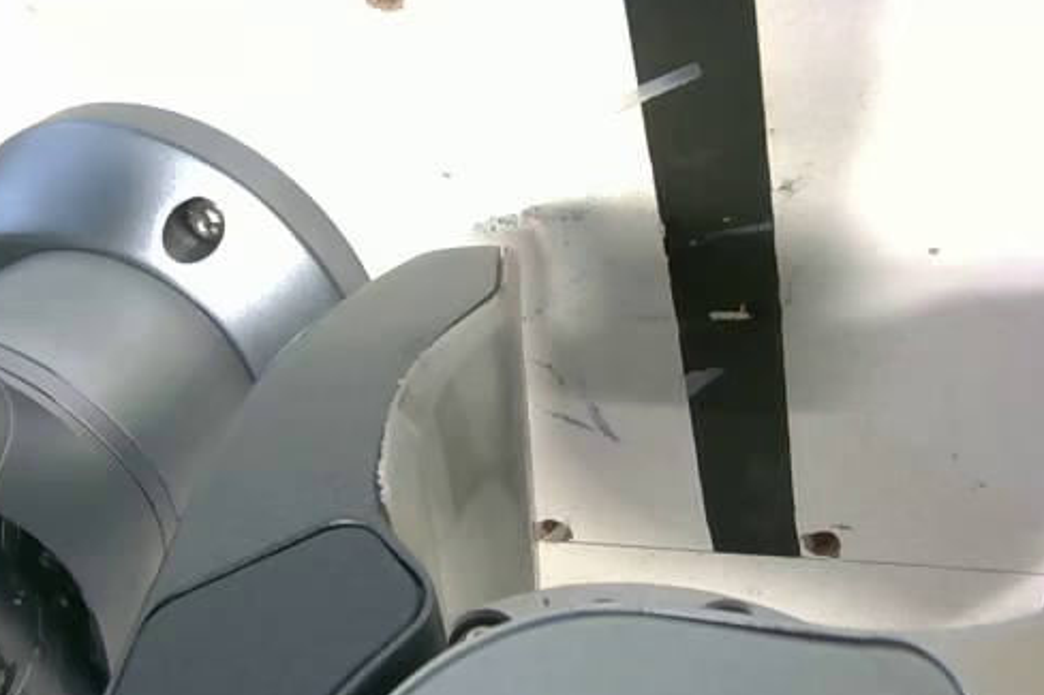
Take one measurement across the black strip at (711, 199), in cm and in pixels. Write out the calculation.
True size ≈ 1.9 cm
Edges: (659, 204), (770, 195)
Size in the image = √((770 - 659)² + (204 - 195)²) = 111 px
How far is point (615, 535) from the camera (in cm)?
20.9
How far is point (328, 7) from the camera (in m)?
0.149
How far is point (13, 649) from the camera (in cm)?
12.5
